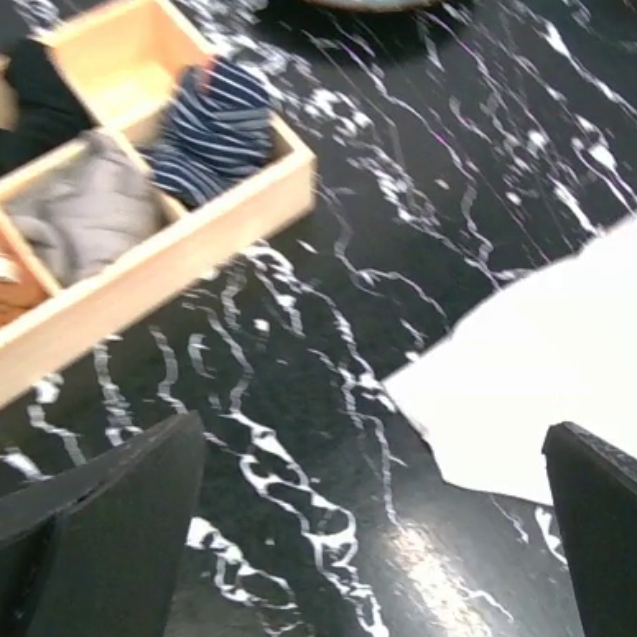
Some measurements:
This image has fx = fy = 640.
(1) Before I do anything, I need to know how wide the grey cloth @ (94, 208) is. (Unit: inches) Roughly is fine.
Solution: 3in.
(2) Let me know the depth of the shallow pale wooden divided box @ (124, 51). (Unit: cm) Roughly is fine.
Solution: 41cm.
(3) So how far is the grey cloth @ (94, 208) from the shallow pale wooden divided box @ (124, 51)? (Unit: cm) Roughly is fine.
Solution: 14cm.
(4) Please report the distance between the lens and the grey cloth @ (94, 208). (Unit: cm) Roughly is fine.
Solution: 33cm.
